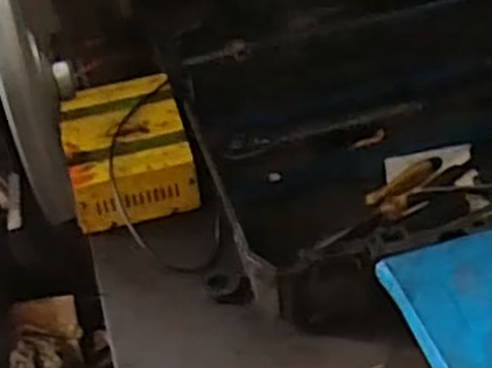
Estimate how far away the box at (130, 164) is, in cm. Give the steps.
Edges: (114, 83), (142, 223)
Actual span ≈ 16.1 cm
Span in the image = √((142 - 114)² + (223 - 83)²) = 143 px
Focal length ≈ 830 px
Depth = focal length × actual span / span in the image = 830 × 16.1 / 143 = 93.4 cm
